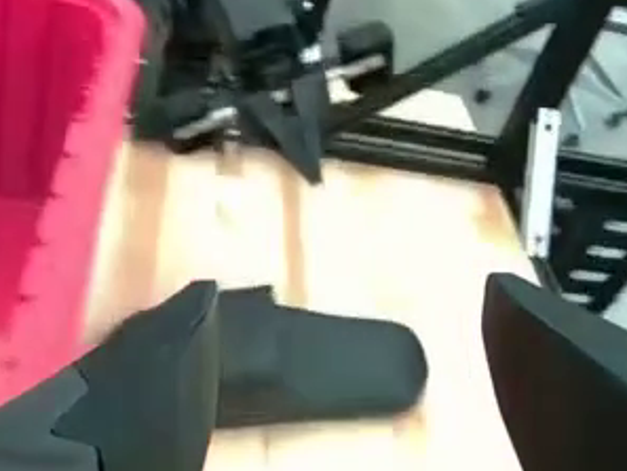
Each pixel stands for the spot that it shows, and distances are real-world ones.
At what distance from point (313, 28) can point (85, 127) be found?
22.0 centimetres

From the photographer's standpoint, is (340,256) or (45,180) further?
(340,256)

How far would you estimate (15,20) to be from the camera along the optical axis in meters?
0.455

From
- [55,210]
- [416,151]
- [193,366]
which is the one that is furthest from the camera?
[416,151]

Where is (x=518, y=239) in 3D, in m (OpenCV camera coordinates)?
(0.214, 0.003, 0.725)

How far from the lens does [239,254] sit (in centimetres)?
60.4

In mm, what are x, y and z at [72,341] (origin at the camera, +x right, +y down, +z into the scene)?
(-92, 40, 261)

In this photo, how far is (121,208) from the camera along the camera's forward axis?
1.992ft

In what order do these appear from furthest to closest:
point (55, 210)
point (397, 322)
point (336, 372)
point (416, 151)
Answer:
point (416, 151)
point (397, 322)
point (336, 372)
point (55, 210)

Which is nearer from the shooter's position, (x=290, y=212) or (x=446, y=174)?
(x=290, y=212)

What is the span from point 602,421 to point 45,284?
0.799ft

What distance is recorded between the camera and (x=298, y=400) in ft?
1.606

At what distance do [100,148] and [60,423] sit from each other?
11.97 inches

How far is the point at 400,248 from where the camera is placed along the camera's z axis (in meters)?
0.668

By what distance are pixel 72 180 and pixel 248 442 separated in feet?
0.780

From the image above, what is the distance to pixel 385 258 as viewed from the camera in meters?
0.650

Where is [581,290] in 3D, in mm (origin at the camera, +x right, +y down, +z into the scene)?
(349, 70, 906)

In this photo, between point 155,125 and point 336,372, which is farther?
point 155,125

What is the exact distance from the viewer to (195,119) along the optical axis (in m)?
0.671

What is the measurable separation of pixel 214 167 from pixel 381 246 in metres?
0.183

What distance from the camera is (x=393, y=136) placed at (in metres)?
0.783

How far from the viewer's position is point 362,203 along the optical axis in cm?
70.3
